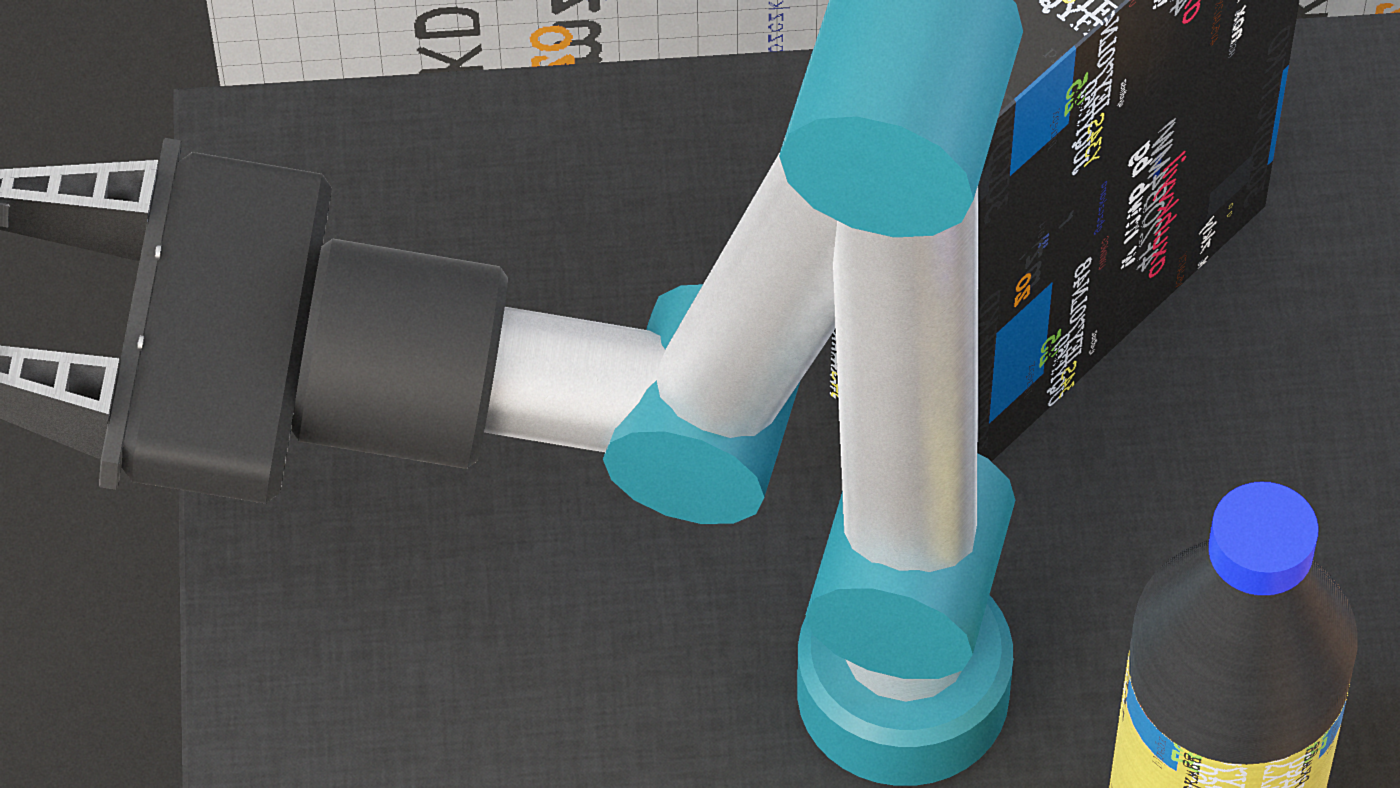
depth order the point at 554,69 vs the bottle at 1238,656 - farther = point at 554,69
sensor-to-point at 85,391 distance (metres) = 1.47
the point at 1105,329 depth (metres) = 1.59
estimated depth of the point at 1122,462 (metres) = 1.58
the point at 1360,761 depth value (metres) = 1.52
